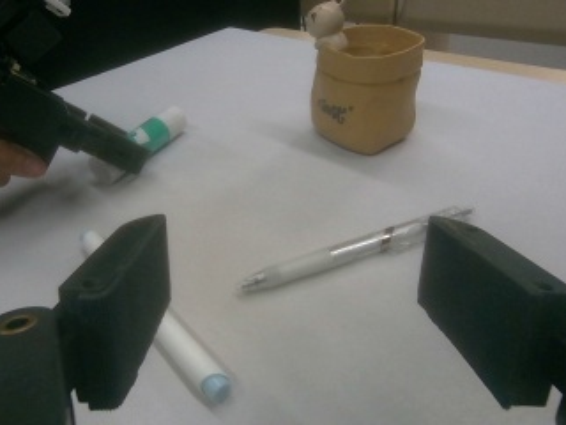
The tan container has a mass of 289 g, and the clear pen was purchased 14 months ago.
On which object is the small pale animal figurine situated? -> The figurine is on the rim of the tan pot.
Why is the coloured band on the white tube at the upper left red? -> The band is green, not red.
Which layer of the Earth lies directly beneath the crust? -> The mantle lies directly beneath the Earth's crust.
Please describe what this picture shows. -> The picture shows dark gripper jaws above a white tabletop holding a pen, a marker-like stick, a white tube and a tan container, with another dark gripper at the left.
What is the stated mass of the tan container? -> The stated mass of the tan container is 289 g.
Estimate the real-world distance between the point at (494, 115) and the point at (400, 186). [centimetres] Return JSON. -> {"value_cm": 14}
